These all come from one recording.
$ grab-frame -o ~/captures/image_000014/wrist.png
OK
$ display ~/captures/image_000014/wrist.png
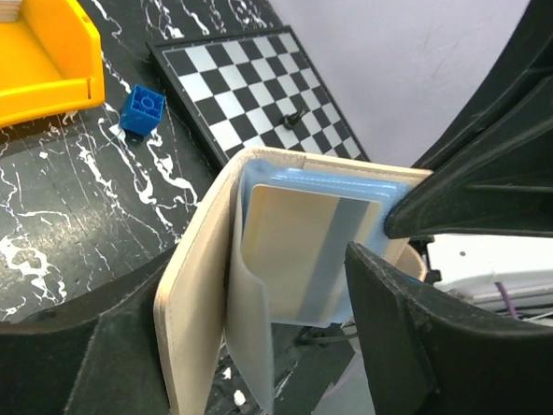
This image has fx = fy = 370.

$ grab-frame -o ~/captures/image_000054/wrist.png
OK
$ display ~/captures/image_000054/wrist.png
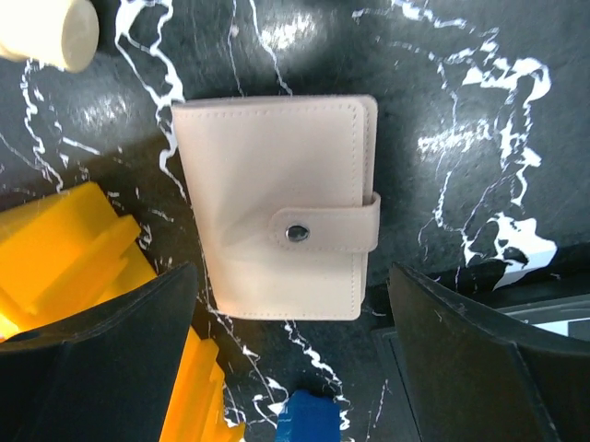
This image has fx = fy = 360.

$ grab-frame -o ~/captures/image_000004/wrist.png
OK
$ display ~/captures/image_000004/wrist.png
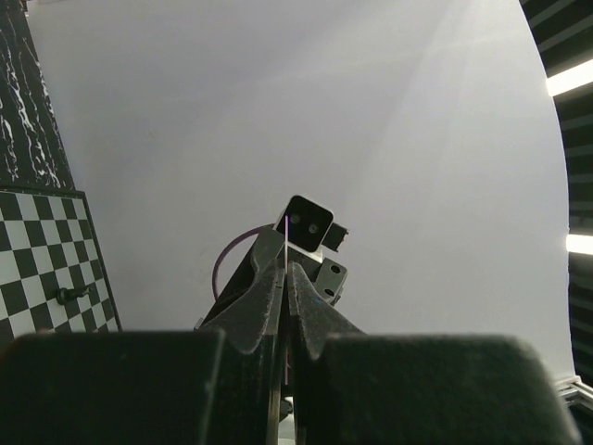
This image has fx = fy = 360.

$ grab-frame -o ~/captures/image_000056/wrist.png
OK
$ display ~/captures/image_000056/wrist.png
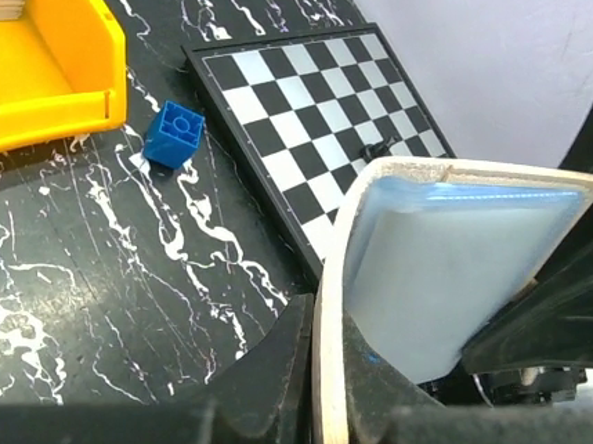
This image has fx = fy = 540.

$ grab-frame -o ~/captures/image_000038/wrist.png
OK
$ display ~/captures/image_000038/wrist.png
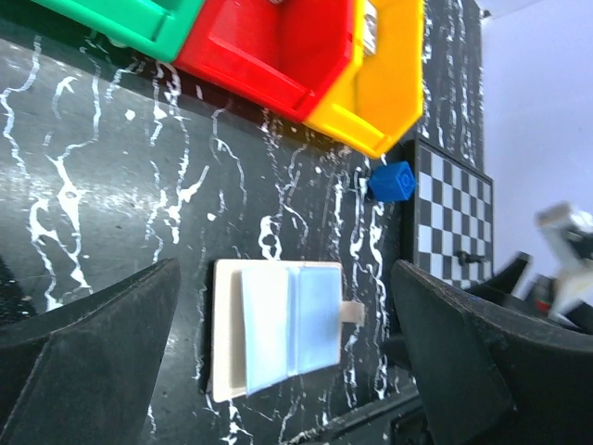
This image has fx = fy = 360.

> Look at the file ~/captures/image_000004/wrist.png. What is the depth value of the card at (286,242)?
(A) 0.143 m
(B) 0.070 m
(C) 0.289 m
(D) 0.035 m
(C)
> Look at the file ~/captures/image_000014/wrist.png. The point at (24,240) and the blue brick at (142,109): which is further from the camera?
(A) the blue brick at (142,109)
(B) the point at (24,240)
(A)
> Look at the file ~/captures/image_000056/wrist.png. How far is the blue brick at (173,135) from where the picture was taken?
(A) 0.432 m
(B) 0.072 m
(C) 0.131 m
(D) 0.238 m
(A)
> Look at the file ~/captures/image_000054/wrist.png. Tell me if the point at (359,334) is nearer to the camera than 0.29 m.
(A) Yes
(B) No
(A)
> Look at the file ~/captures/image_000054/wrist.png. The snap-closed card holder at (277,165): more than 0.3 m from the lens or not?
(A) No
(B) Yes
(A)
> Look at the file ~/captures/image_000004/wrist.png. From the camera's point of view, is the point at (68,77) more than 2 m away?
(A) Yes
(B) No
(B)
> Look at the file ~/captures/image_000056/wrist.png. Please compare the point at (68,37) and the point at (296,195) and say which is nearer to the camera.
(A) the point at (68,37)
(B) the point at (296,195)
(A)
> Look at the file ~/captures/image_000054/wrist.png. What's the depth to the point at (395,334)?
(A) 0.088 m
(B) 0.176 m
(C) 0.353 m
(B)
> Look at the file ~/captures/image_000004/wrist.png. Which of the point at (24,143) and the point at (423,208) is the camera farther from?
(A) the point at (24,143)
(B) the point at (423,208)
(B)
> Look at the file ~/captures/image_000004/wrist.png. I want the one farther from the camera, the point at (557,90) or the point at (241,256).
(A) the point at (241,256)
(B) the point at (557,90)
(B)
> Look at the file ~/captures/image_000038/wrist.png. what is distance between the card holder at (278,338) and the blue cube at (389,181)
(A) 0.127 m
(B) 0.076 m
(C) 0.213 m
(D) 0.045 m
(C)
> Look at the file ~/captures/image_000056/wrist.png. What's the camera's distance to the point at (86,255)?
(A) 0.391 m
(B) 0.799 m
(A)
